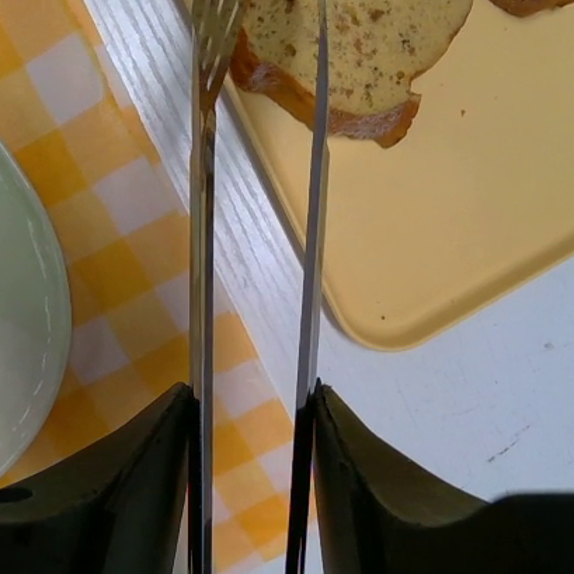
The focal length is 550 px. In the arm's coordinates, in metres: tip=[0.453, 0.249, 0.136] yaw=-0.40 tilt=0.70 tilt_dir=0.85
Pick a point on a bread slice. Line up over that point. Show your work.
Bread slice: pixel (389, 34)
Spot straight below the gripper: (204, 320)
Gap right in the picture ≈ 0.076 m
Gap up in the picture ≈ 0.118 m
Picture right, in the arm's axes = (cos(yaw), sin(yaw)) = (cos(-0.40), sin(-0.40)) = (0.921, -0.389)
Picture up, in the arm's axes = (-sin(yaw), cos(yaw)) = (0.389, 0.921)
Move = gap right × picture right + gap up × picture up = 0.076 × (0.921, -0.389) + 0.118 × (0.389, 0.921) = (0.116, 0.079) m
Goal = tip + move = (0.453, 0.249) + (0.116, 0.079) = (0.569, 0.328) m
Distance to move = √(0.116² + 0.079²) = 0.140 m
Lined up to begin with (within 0.02 m)? 0.140 ≥ 0.02, so no
